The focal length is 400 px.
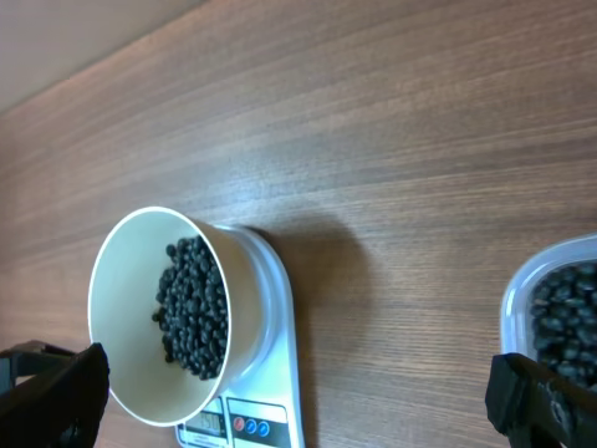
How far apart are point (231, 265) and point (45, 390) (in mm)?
221

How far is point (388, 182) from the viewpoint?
0.323 meters

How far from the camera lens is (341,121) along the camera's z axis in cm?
34.8

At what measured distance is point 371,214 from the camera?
1.080 ft

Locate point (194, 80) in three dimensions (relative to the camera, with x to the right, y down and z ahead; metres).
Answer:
(-0.115, -0.159, 0.446)

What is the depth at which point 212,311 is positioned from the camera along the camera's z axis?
33.2 cm

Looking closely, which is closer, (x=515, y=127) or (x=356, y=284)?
(x=515, y=127)

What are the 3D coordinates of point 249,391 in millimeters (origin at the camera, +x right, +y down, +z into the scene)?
(-43, 148, 357)

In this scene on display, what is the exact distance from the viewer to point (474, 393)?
0.926ft

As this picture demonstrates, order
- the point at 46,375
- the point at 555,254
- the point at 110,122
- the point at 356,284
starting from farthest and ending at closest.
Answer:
the point at 110,122 → the point at 356,284 → the point at 555,254 → the point at 46,375

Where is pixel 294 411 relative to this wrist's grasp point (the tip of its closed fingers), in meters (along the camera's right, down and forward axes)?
(-0.005, 0.121, 0.241)

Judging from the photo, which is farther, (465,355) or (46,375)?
(465,355)

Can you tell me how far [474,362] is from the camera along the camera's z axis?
283 mm

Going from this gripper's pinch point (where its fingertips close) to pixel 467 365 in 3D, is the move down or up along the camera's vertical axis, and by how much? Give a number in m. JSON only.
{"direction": "down", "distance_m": 0.066}

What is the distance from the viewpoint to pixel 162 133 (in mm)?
470

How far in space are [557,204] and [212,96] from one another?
336 millimetres

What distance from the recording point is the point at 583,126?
0.836ft

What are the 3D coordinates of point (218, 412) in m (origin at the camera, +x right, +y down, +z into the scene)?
(-0.075, 0.177, 0.379)

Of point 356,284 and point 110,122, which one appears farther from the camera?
point 110,122

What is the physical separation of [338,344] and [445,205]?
0.143m

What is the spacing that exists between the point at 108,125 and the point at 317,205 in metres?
0.336

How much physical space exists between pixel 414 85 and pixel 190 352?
292 millimetres

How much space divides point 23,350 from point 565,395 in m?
0.393

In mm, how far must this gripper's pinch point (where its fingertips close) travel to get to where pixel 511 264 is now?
230

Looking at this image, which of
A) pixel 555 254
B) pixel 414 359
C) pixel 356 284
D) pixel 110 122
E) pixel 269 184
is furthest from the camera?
pixel 110 122

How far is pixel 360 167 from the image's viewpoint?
337mm

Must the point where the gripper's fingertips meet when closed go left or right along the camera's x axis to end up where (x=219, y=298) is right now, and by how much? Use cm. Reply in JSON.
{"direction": "left", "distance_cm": 6.5}
